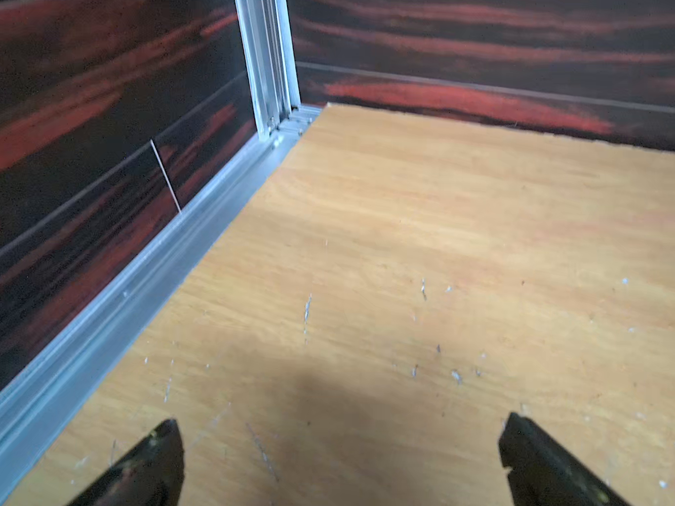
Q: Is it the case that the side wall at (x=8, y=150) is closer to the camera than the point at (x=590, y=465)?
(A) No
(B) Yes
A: (A) No
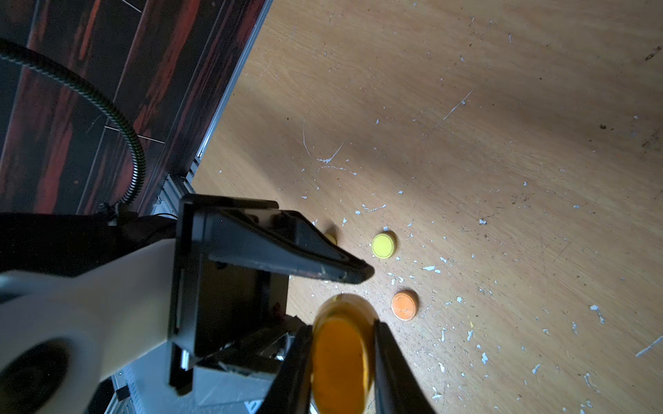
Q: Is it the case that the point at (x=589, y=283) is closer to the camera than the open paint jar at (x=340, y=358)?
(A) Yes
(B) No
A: (B) No
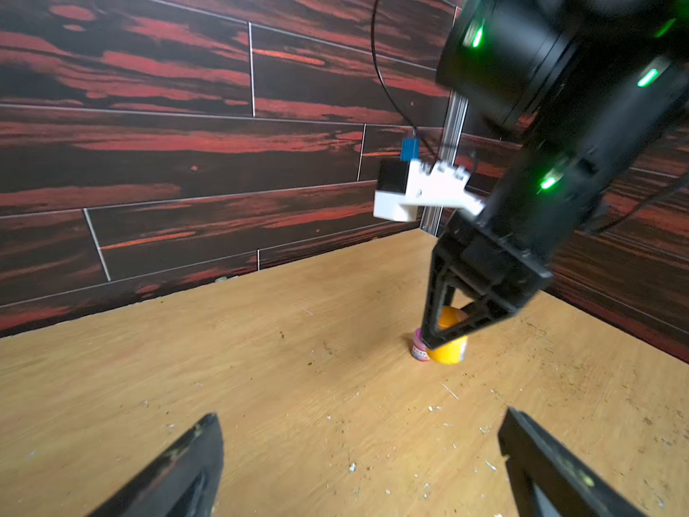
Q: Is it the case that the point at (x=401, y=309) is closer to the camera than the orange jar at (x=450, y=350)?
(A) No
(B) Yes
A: (A) No
